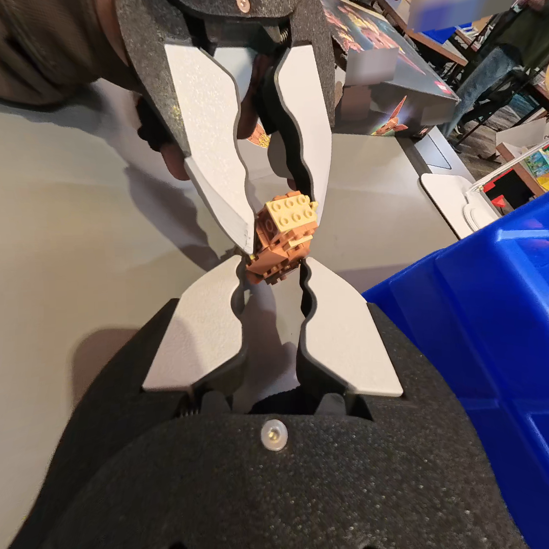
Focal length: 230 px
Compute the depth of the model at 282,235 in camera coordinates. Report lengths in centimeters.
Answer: 11.6 centimeters, roughly.
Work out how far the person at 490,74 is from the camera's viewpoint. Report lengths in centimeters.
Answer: It's 204.6 centimeters away.
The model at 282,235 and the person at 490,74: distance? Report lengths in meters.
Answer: Straight line: 3.236 meters.
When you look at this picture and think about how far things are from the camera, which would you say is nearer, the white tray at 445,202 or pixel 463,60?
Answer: It looks like the white tray at 445,202 is nearer.
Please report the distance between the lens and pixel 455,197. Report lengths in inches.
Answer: Close to 15.5 inches.
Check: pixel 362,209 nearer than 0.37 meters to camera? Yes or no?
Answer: Yes
